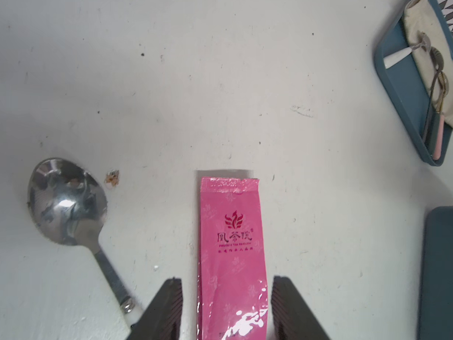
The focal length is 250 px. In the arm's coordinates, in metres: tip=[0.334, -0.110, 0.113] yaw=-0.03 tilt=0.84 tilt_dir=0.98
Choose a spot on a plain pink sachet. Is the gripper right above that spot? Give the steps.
Plain pink sachet: at (231, 244)
Going straight down, the gripper lands at: (134, 236)
Gap right in the picture ≈ 0.076 m
Gap up in the picture ≈ -0.011 m
Picture right, in the arm's axes = (cos(yaw), sin(yaw)) = (cos(-0.03), sin(-0.03)) = (1.000, -0.030)
Picture up, in the arm's axes = (-sin(yaw), cos(yaw)) = (0.030, 1.000)
Move = gap right * picture right + gap up * picture up = 0.076 * (1.000, -0.030) + (-0.011) * (0.030, 1.000) = (0.076, -0.013) m
Goal = tip + move = (0.334, -0.110) + (0.076, -0.013) = (0.410, -0.123) m
Length of the move = sqrt(0.076^2 + (-0.013)^2) = 0.077 m
Lined up (within 0.02 m)? 0.077 >= 0.02, so no
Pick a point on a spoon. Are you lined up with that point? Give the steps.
Spoon: at (67, 206)
Going straight down, the gripper lands at: (134, 236)
Gap right in the picture ≈ -0.045 m
Gap up in the picture ≈ 0.022 m
Picture right, in the arm's axes = (cos(yaw), sin(yaw)) = (cos(-0.03), sin(-0.03)) = (1.000, -0.030)
Picture up, in the arm's axes = (-sin(yaw), cos(yaw)) = (0.030, 1.000)
Move = gap right * picture right + gap up * picture up = -0.045 * (1.000, -0.030) + 0.022 * (0.030, 1.000) = (-0.044, 0.023) m
Goal = tip + move = (0.334, -0.110) + (-0.044, 0.023) = (0.290, -0.087) m
Length of the move = sqrt((-0.044)^2 + 0.023^2) = 0.050 m
Lined up (within 0.02 m)? 0.050 >= 0.02, so no
